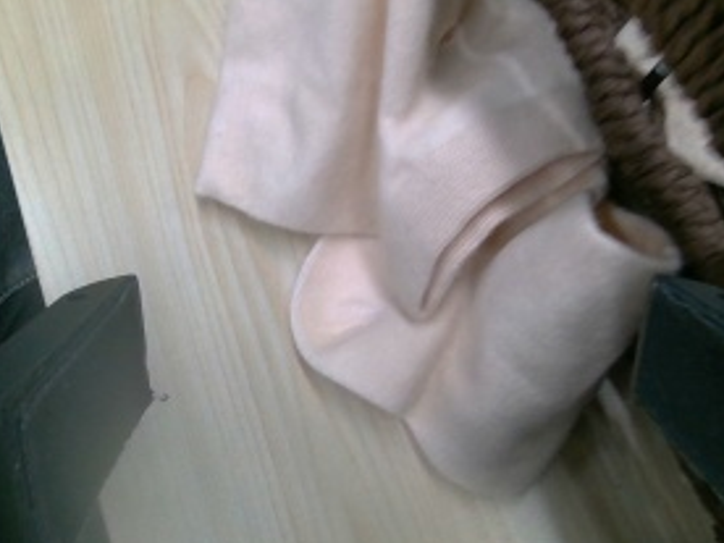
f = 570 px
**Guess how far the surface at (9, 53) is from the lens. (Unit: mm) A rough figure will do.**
approx. 201 millimetres

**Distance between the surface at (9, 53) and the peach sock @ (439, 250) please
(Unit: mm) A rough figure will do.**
approx. 177 millimetres

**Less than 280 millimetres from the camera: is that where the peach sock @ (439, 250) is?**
yes

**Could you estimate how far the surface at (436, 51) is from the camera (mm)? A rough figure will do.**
approx. 146 millimetres

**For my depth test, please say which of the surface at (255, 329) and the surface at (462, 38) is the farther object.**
the surface at (255, 329)

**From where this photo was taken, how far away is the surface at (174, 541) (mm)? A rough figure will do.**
approx. 163 millimetres

